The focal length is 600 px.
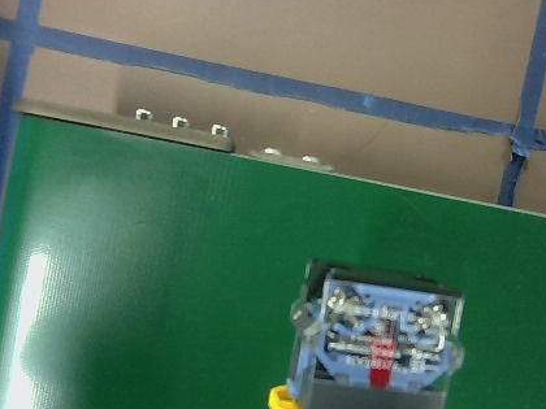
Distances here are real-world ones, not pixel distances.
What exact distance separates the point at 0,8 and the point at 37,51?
1.03 inches

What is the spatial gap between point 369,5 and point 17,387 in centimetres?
22.9

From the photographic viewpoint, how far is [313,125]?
29.6 cm

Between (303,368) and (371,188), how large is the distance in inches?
3.77

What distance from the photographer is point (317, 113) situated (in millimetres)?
296

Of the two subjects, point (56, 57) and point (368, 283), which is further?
point (56, 57)

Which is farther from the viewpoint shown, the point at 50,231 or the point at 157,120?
the point at 157,120

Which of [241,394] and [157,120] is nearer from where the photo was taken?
[241,394]

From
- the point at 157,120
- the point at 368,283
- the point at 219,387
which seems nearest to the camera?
the point at 368,283

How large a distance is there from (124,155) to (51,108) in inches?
1.18

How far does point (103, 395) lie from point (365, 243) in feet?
0.366

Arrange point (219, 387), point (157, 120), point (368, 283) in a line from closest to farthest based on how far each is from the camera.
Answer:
point (368, 283), point (219, 387), point (157, 120)

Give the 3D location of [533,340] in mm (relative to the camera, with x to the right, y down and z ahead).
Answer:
(101, 53, 227)

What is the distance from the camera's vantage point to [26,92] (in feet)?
0.970

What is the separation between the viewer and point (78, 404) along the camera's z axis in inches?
8.65

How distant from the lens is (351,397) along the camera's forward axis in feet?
0.467

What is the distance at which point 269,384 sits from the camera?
0.730 feet

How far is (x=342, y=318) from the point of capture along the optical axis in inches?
5.71

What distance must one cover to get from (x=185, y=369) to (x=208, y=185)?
0.225 feet

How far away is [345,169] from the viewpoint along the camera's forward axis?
29.6 centimetres

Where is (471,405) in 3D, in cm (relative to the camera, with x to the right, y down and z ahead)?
(7.6, 7.8, 22.5)

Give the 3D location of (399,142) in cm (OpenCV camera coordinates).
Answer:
(6.3, -3.1, 29.6)

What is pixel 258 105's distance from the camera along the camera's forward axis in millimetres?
296
